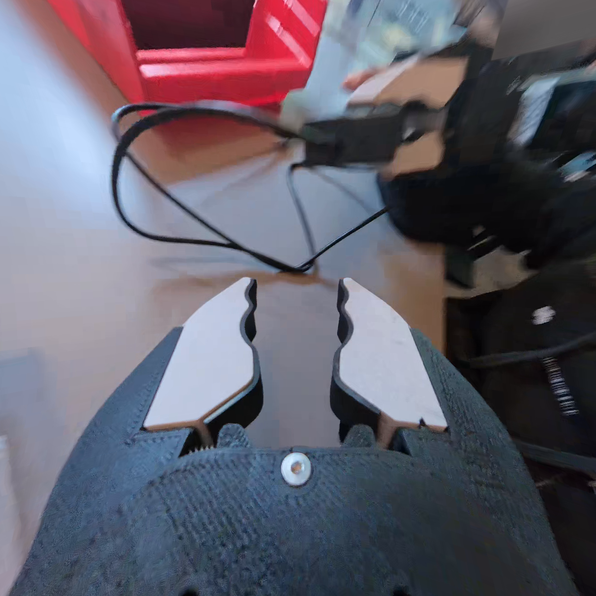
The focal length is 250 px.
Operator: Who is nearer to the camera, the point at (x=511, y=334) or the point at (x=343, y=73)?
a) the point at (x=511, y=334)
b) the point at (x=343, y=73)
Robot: a
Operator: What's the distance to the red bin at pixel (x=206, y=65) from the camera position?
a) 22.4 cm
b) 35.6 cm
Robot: a
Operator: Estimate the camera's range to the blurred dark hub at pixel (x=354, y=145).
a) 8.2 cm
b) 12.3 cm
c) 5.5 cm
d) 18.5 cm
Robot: b
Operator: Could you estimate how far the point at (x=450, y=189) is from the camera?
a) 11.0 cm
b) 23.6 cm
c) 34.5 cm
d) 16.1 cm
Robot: c
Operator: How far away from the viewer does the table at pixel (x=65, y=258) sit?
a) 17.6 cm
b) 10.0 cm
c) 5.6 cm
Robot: a
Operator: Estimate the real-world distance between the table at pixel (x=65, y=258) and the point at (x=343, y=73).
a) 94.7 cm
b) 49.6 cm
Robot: b
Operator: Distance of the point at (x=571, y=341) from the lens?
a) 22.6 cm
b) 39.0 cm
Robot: a
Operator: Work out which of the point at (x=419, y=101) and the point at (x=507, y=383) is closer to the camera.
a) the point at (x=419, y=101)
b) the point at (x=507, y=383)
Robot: a
